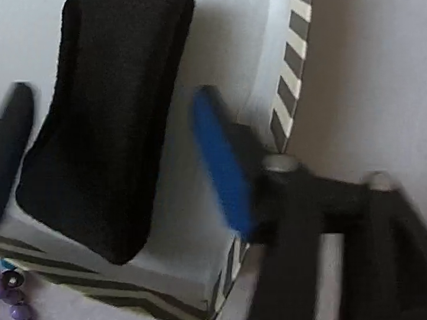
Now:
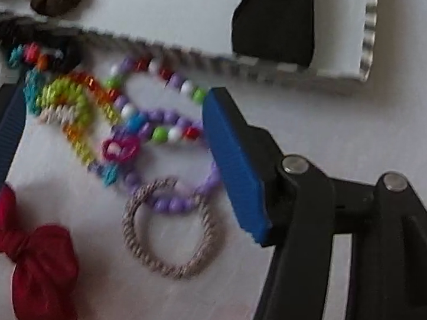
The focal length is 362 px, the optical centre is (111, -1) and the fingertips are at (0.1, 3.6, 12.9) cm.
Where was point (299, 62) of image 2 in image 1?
[109, 258]
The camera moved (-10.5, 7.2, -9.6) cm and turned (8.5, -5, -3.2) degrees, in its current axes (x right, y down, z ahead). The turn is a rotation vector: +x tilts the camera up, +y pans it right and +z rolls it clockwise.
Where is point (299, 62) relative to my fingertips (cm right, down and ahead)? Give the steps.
In image 1: (109, 258)
Lens distortion: too large to triangulate
Estimated depth ~ 18.4 cm
Right of the camera ~ 10.8 cm
Down from the camera ~ 3.6 cm
Offset = (right, down, depth) - fingertips = (10.8, 3.6, 18.4) - (0.1, 3.6, 12.9) = (10.7, 0.0, 5.5) cm
Between the fingers? no
